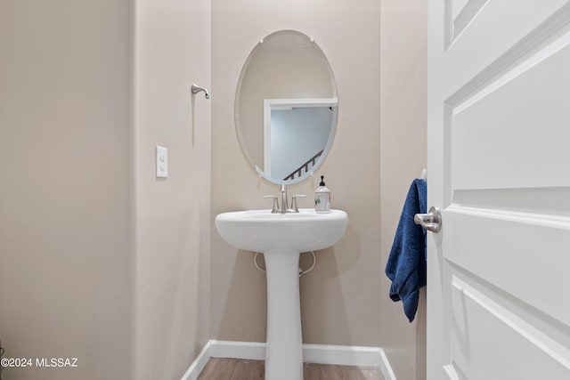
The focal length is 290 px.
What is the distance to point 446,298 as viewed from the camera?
0.67 m

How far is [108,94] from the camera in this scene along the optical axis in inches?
38.8

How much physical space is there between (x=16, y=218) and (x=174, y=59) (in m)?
0.85

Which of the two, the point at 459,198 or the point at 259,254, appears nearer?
the point at 459,198

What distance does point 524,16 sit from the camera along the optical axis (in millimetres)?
412

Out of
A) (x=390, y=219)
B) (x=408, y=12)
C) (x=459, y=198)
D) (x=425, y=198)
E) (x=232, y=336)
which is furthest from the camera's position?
(x=232, y=336)

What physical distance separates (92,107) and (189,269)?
2.65ft

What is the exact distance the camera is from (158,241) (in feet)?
3.70

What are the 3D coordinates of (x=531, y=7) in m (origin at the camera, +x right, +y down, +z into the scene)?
(0.34, -0.25, 0.40)

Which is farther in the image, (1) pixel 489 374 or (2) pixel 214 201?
(2) pixel 214 201

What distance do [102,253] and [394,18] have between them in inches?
61.8

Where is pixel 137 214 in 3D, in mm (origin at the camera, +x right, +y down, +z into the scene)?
(-497, 81, 986)

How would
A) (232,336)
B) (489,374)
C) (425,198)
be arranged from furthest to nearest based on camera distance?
(232,336)
(425,198)
(489,374)

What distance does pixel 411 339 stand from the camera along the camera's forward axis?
1103 millimetres

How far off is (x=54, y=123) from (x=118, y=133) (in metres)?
0.24

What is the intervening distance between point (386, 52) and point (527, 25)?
1.21 m

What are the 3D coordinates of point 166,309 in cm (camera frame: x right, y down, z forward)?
(-48, 48, 118)

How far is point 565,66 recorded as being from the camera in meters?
0.35

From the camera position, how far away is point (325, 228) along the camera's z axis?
1.22 m

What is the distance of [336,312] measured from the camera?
1.61m

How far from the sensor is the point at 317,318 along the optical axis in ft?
5.31

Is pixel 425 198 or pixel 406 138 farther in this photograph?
pixel 406 138

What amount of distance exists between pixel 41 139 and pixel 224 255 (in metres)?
0.99
